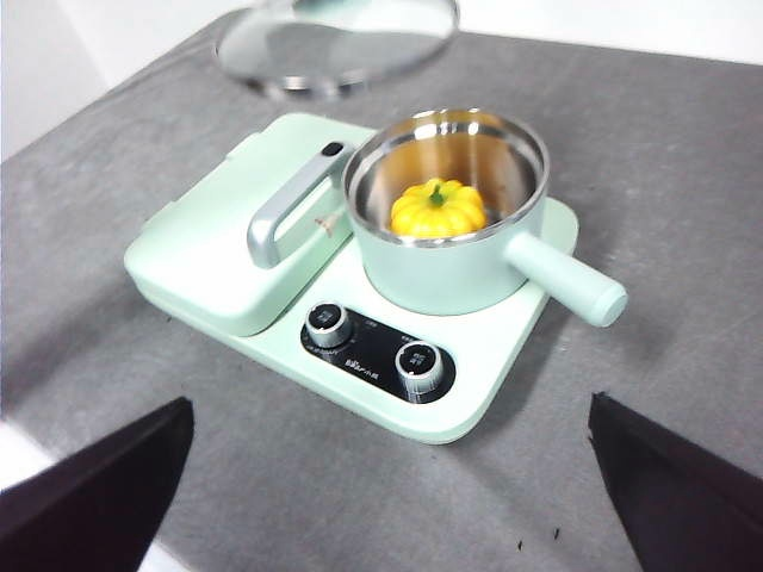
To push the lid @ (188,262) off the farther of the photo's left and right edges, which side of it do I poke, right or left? left
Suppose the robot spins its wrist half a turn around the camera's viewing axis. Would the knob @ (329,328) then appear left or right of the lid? left
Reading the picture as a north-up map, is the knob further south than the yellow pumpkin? yes
